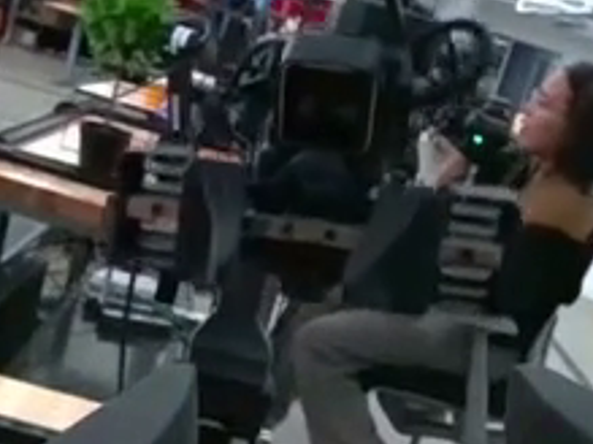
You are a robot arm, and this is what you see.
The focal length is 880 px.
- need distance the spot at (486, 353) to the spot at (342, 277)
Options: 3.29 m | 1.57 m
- 1.57 m
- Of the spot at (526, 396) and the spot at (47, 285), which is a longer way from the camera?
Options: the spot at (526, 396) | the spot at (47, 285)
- the spot at (47, 285)
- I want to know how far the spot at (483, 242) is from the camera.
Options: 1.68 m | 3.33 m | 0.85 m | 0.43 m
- 0.43 m
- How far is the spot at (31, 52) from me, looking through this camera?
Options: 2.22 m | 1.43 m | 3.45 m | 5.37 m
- 5.37 m
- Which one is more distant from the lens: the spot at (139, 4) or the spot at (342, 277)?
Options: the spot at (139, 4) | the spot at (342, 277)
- the spot at (139, 4)
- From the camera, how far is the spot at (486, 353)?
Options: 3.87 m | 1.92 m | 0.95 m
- 1.92 m
